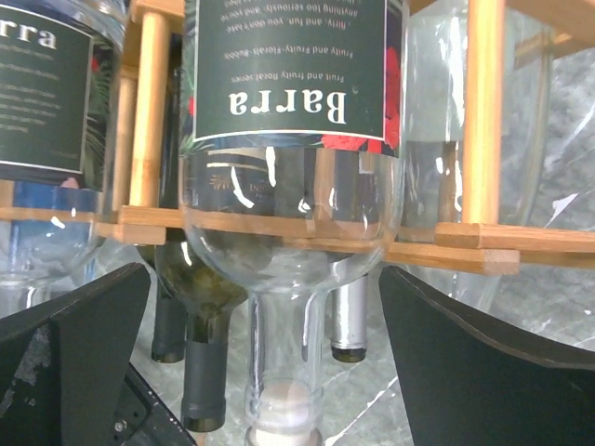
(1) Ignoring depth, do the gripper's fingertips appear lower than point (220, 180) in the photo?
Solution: Yes.
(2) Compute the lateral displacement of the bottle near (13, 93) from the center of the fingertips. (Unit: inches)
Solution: Left: 4.4 in.
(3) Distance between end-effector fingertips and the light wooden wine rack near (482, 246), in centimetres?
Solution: 7.8 cm.
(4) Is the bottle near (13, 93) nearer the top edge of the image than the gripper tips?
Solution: Yes.
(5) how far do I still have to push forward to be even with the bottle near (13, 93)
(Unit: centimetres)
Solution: 7.4 cm.
